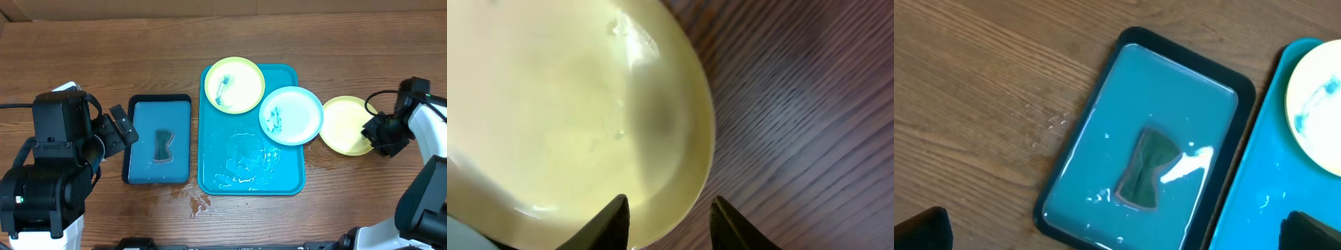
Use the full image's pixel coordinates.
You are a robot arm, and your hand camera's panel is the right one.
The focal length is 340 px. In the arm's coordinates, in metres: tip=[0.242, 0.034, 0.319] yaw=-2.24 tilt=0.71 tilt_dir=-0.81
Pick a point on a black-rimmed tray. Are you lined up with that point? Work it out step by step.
Black-rimmed tray: pixel (1094, 179)
Spot straight below the gripper: (1082, 199)
Offset right in the image ≈ 0.015 m
Offset up in the image ≈ 0.023 m
Image right, in the arm's axes = (cos(yaw), sin(yaw)) = (cos(-2.24), sin(-2.24)) = (-0.620, -0.784)
Image up, in the arm's axes = (-sin(yaw), cos(yaw)) = (0.784, -0.620)
Move = offset right × image right + offset up × image up = 0.015 × (-0.620, -0.784) + 0.023 × (0.784, -0.620) = (0.009, -0.026) m
New position = tip + move = (0.242, 0.034) + (0.009, -0.026) = (0.251, 0.008) m
Distance to move = √(0.009² + (-0.026)²) = 0.028 m
Lined up (within 0.02 m)? 0.028 ≥ 0.02, so no
